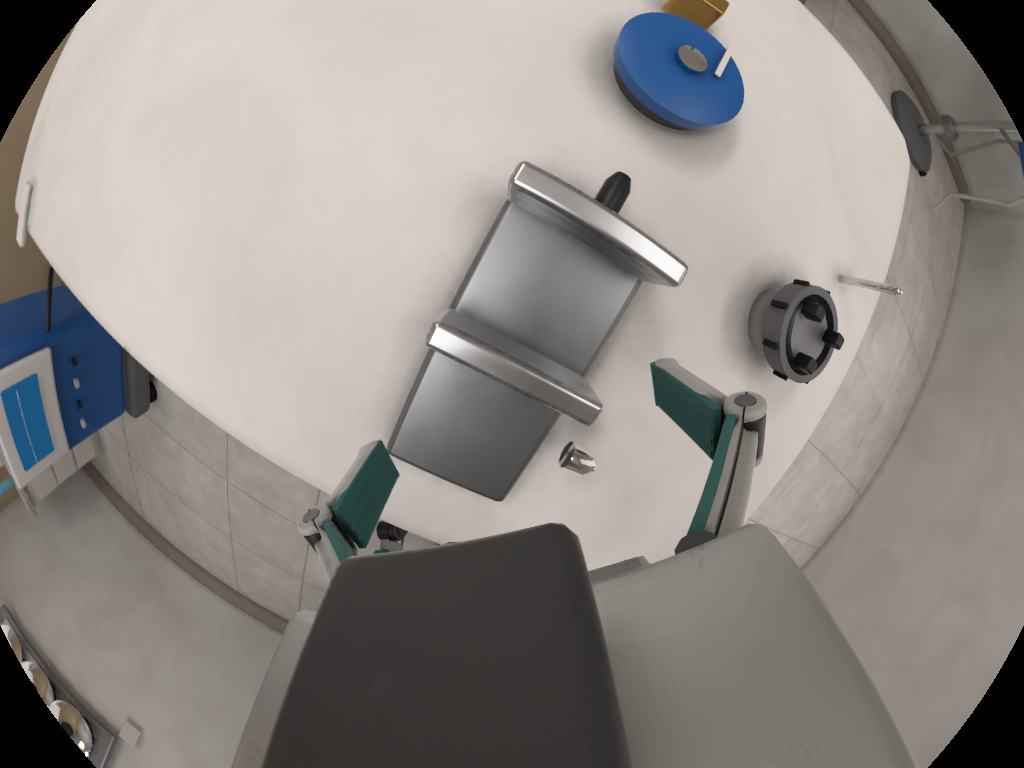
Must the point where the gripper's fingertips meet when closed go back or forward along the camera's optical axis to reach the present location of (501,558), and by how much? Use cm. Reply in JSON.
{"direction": "back", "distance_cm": 14.0}

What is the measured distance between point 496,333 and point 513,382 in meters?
0.053

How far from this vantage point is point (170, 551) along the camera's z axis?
1.380 m

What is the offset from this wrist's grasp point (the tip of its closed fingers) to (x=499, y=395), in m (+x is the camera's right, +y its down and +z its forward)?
(-0.013, -0.010, 0.116)

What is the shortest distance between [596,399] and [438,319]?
0.119 meters

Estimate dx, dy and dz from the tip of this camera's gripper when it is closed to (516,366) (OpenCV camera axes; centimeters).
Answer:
(0.0, -3.1, 4.5)

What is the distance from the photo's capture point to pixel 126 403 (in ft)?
2.729

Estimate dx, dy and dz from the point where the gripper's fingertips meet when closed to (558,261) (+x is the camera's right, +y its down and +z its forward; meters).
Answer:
(0.033, -0.114, 0.079)

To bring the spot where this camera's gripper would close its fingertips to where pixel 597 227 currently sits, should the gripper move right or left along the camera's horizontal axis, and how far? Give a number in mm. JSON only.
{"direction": "right", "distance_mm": 49}

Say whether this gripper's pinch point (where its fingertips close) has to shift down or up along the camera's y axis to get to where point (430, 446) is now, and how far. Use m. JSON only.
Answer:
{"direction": "down", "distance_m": 0.037}

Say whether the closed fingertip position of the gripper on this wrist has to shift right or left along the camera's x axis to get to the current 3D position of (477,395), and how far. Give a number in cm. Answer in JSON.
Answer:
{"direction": "left", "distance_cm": 3.2}

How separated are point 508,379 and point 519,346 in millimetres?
46

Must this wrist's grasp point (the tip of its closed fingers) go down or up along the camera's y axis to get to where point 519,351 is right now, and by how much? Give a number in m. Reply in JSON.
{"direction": "up", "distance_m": 0.043}

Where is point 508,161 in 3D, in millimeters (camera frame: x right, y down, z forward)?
(-3, -183, 240)

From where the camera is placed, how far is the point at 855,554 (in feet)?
4.138

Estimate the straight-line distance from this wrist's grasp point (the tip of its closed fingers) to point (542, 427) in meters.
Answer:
0.132

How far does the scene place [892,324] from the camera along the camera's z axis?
39.36 inches

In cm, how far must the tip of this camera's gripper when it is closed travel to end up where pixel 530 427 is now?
13.0

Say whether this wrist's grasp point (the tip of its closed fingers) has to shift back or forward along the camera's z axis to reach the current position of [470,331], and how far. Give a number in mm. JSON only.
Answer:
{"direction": "forward", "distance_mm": 49}

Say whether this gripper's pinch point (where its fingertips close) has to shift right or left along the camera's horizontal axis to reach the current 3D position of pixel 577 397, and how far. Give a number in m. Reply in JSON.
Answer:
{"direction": "right", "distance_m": 0.041}
